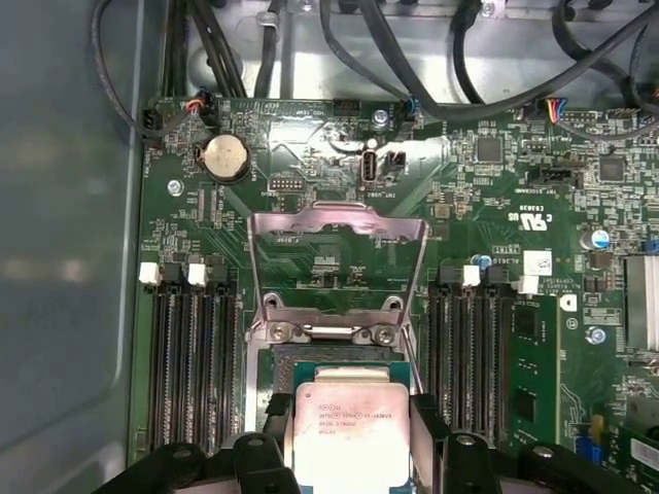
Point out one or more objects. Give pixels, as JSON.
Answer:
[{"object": "cpu cover", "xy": [338, 220]}]

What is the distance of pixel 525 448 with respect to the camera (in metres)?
0.106

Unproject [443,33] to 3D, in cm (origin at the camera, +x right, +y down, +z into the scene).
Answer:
(6.0, -11.2, 20.8)

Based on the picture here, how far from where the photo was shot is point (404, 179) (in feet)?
0.625

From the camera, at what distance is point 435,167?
0.191m

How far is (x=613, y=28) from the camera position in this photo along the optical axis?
0.211 metres

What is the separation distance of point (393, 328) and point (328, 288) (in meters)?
0.034

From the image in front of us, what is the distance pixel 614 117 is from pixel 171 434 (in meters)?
0.252

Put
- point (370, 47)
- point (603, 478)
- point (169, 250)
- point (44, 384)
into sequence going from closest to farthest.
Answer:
point (603, 478)
point (44, 384)
point (169, 250)
point (370, 47)

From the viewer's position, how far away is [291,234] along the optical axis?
184mm

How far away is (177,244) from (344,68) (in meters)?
0.121

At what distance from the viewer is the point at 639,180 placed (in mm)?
190

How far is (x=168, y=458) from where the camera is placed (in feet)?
0.332

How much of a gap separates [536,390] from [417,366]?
0.048 meters

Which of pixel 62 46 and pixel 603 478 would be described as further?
pixel 62 46

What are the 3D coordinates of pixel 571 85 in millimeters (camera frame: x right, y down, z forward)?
(124, -84, 205)

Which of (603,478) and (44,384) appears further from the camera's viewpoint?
(44,384)

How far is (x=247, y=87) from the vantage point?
0.209m
